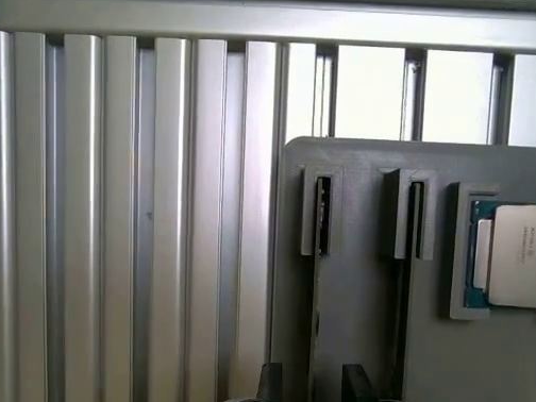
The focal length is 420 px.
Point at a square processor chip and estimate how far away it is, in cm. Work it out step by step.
Location: (531, 249)
Endpoints: (528, 307), (532, 205)
Size in pixels = sqrt((532 - 528)^2 + (307 - 205)^2) = 102 px
True size: about 4.2 cm
Distance = focal length * true size / size in pixels = 420 * 4.2 / 102 = 17.3 cm
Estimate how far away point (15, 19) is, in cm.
18.4
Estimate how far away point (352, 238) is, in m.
0.185
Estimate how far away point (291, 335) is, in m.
0.192
